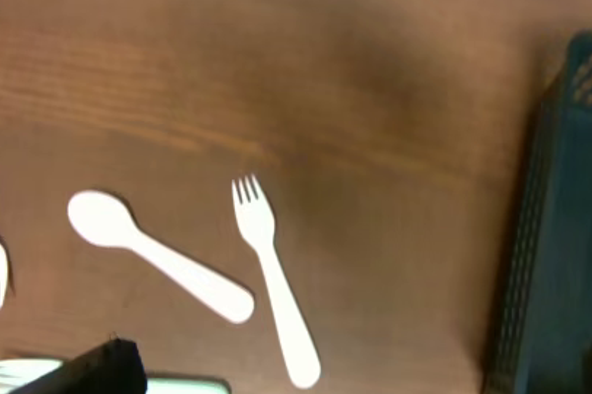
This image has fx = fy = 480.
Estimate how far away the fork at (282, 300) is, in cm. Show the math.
Real size ≈ 16.2 cm
Edges: (242, 179), (310, 385)
Size in the image = √((310 − 242)² + (385 − 179)²) = 217 px
Depth = focal length × real size ÷ size in the image = 480 × 16.2 ÷ 217 = 35.8 cm
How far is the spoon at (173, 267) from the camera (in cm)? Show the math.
Real size ≈ 16.2 cm
Edges: (70, 199), (249, 318)
Size in the image = √((249 − 70)² + (318 − 199)²) = 215 px
Depth = focal length × real size ÷ size in the image = 480 × 16.2 ÷ 215 = 36.2 cm
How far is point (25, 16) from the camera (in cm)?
38.6
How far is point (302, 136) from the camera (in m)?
0.385
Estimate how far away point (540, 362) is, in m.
0.354
